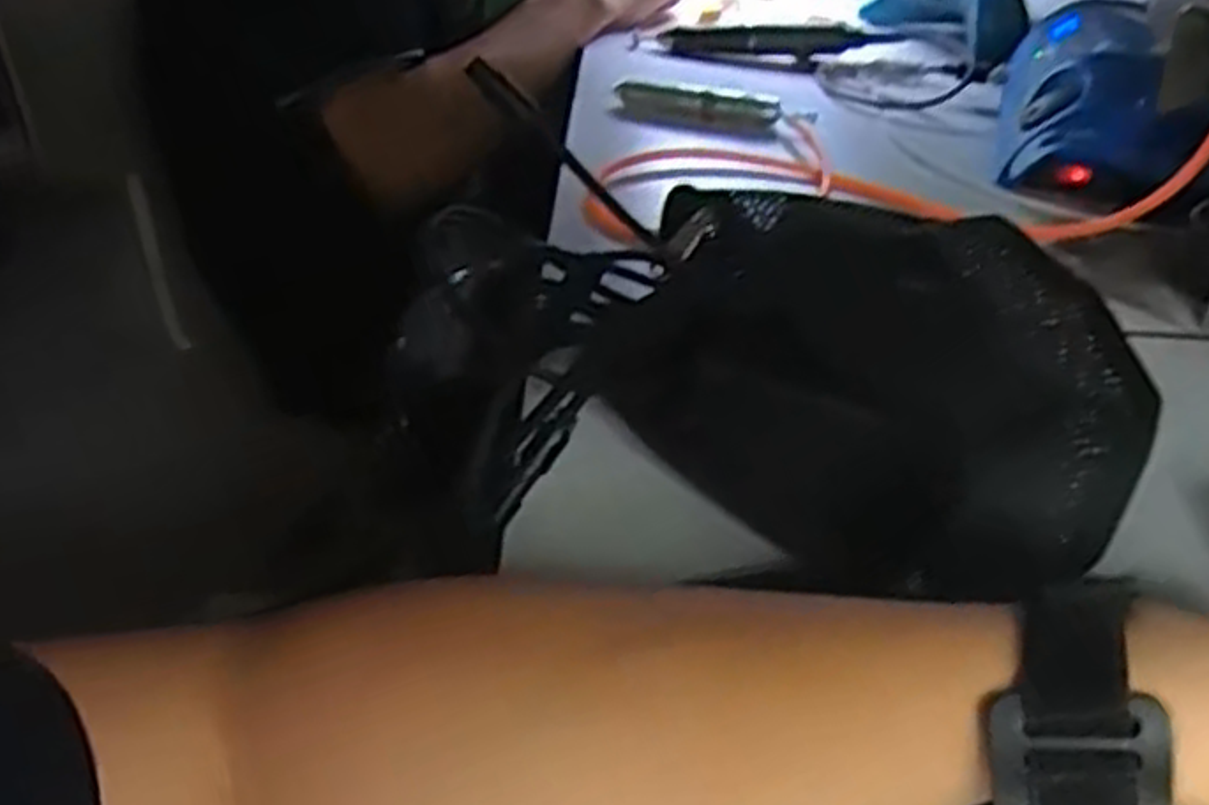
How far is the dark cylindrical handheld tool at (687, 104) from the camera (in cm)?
75.9
